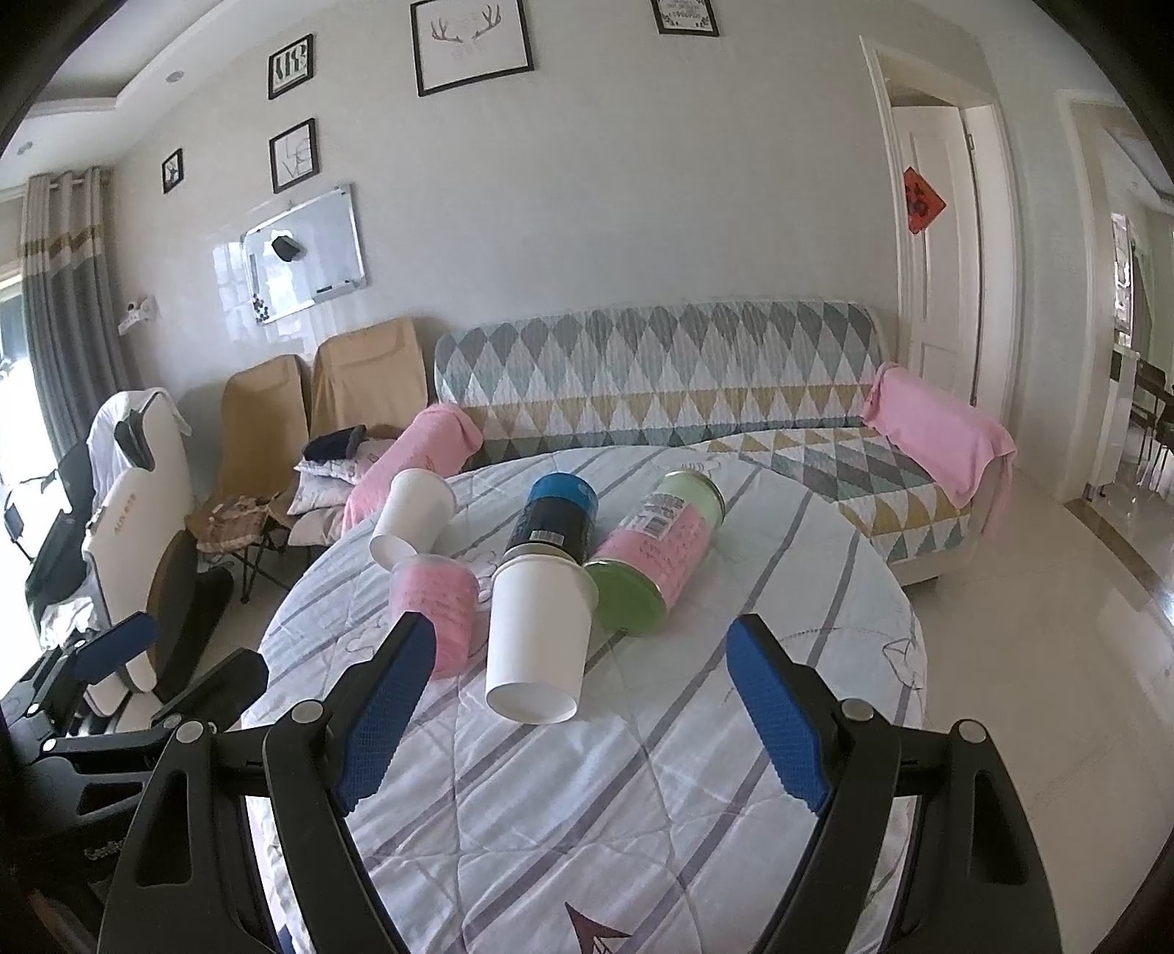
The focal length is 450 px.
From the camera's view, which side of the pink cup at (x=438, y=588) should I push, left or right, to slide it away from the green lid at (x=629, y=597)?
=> right
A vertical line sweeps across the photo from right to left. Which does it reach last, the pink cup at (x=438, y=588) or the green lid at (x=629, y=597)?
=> the pink cup
